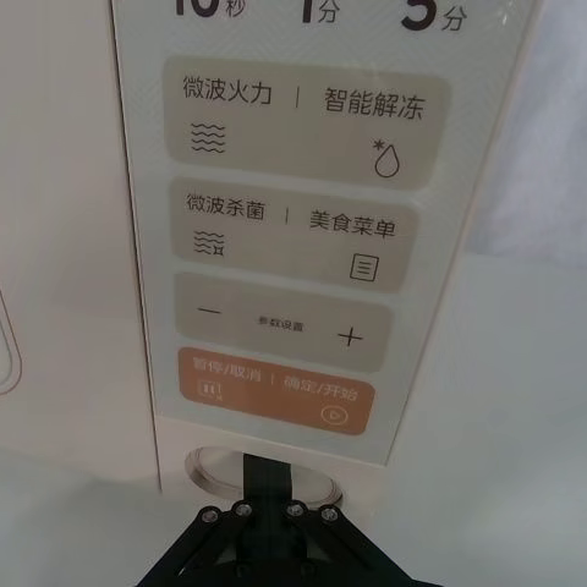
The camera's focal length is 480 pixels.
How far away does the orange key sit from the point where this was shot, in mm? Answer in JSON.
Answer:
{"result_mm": 145}
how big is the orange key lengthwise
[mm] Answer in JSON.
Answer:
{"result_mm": 59}
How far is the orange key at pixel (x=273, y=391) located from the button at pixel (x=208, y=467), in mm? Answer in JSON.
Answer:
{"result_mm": 52}
